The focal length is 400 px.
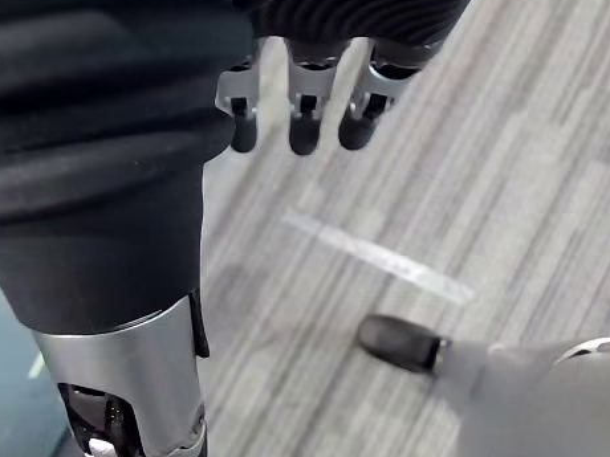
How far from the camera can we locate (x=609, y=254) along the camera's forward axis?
0.604 meters

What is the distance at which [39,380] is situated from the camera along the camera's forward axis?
50.1cm

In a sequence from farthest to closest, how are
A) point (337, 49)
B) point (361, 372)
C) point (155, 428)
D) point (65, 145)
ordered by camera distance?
point (361, 372), point (337, 49), point (155, 428), point (65, 145)

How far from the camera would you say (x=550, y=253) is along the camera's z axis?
24.20 inches

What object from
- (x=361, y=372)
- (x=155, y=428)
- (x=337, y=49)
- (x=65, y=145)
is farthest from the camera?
(x=361, y=372)

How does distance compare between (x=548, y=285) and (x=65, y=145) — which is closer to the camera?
(x=65, y=145)

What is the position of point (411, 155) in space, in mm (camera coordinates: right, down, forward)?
(171, -119, 688)

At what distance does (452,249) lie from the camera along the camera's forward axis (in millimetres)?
634

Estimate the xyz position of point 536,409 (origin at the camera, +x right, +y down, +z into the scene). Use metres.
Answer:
(0.125, 0.099, 0.229)

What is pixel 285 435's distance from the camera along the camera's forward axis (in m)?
0.590

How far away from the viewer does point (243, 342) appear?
2.099 ft

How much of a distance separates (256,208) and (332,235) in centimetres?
14.4

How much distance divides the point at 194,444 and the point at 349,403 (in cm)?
55.6

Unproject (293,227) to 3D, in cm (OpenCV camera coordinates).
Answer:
(-2.1, -0.2, 68.5)

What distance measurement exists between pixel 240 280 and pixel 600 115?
0.605 meters

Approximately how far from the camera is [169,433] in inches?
3.04

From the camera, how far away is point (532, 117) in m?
0.675

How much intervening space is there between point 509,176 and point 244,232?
42.5 centimetres

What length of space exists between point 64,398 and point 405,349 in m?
0.570

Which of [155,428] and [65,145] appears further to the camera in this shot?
[155,428]

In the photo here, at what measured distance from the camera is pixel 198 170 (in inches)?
2.55

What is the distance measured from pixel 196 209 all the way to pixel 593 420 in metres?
0.224

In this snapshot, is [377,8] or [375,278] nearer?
[377,8]
